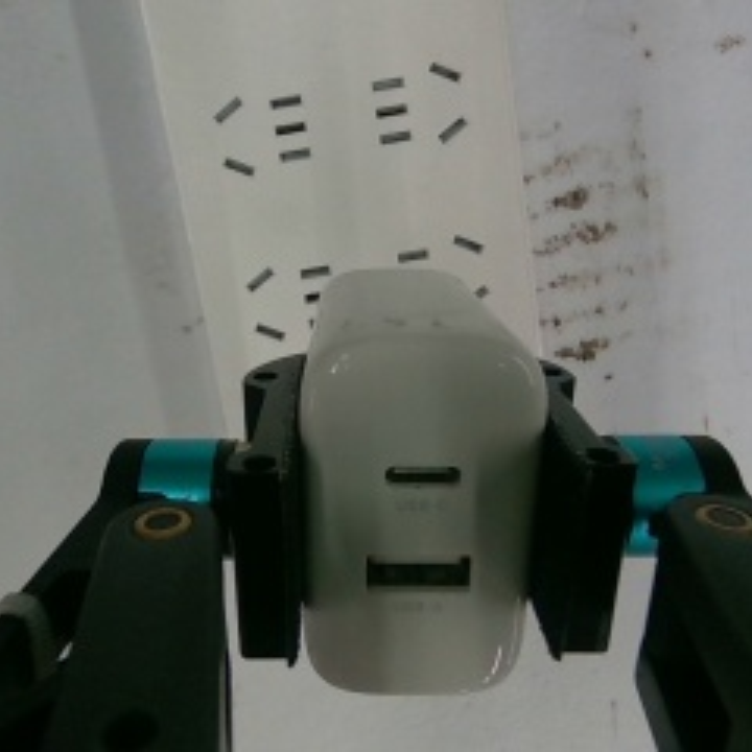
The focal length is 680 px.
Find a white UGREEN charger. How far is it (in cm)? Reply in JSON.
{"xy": [421, 386], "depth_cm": 8.1}
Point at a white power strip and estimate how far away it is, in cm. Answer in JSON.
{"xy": [339, 101], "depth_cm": 16.7}
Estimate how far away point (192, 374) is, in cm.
21.0
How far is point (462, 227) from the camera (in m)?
0.173
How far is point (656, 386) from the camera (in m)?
0.211
